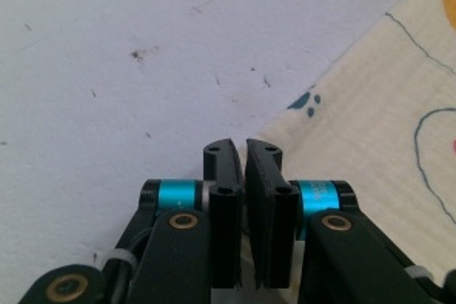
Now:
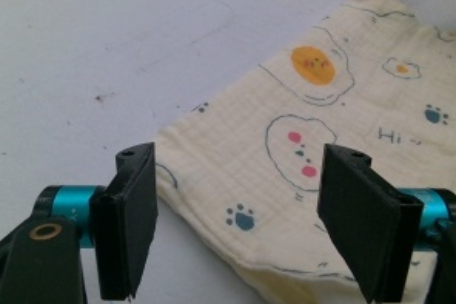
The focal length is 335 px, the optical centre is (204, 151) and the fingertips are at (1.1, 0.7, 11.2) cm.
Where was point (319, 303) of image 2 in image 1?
out of view
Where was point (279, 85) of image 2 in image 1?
[424, 57]
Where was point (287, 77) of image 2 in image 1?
[436, 39]
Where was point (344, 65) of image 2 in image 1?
out of view
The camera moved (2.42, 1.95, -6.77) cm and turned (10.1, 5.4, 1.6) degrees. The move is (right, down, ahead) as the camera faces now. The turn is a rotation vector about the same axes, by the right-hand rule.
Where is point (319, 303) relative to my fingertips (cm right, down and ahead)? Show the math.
Match in image 1: out of view, so can't triangulate
Depth ≈ 12.3 cm
Right of the camera = (x − centre x) × depth / focal length = (319 − 204) × 12.3 / 335 = 4.2 cm
Down from the camera = (y − centre y) × depth / focal length = (303 − 151) × 12.3 / 335 = 5.6 cm
From the fingertips = (right, down, depth) − fingertips = (4.2, 5.6, 12.3) − (1.1, 0.7, 11.2) = (3.1, 4.9, 1.1) cm
Would the fingertips close on that exact spot? no
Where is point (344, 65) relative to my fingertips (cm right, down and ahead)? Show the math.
Match in image 1: out of view, so can't triangulate
Depth ≈ 26.1 cm
Right of the camera = (x − centre x) × depth / focal length = (344 − 204) × 26.1 / 335 = 10.9 cm
Down from the camera = (y − centre y) × depth / focal length = (65 − 151) × 26.1 / 335 = -6.7 cm
From the fingertips = (right, down, depth) − fingertips = (10.9, -6.7, 26.1) − (1.1, 0.7, 11.2) = (9.8, -7.4, 14.9) cm
Would the fingertips close on that exact spot? no
